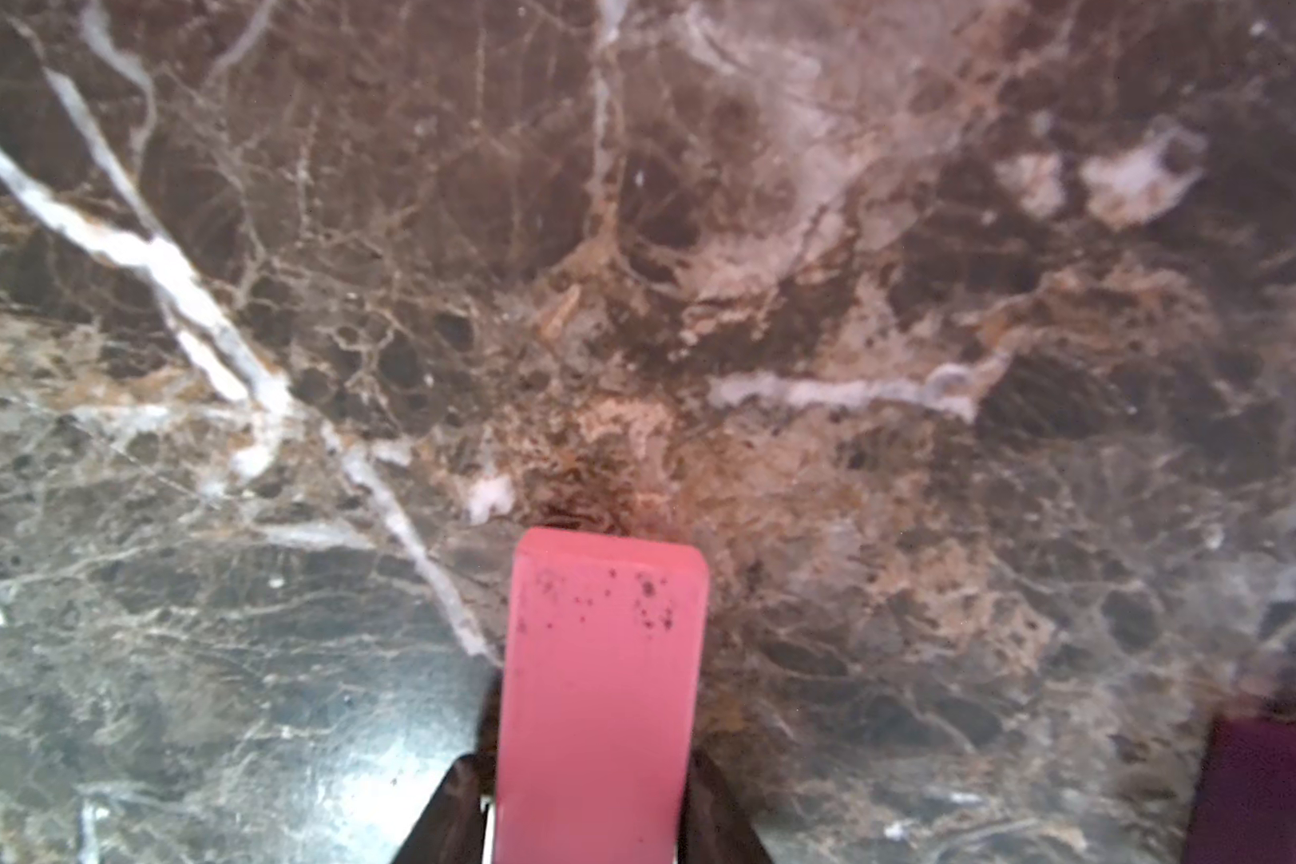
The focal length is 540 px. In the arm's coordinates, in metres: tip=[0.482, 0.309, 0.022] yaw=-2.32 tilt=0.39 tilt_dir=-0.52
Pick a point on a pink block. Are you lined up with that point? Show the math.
Pink block: pixel (600, 644)
Going straight down, the gripper lands at: (578, 778)
Offset right in the image ≈ 0.004 m
Offset up in the image ≈ 0.028 m
Image right, in the arm's axes = (cos(yaw), sin(yaw)) = (cos(-2.32), sin(-2.32)) = (-0.681, -0.732)
Image up, in the arm's axes = (-sin(yaw), cos(yaw)) = (0.732, -0.681)
Move = offset right · image right + offset up · image up = 0.004 · (-0.681, -0.732) + 0.028 · (0.732, -0.681) = (0.018, -0.022) m
Target = tip + move = (0.482, 0.309) + (0.018, -0.022) = (0.500, 0.287) m
Length of the move = √(0.018² + (-0.022)²) = 0.028 m
Lined up (within 0.02 m)? 0.028 ≥ 0.02, so no
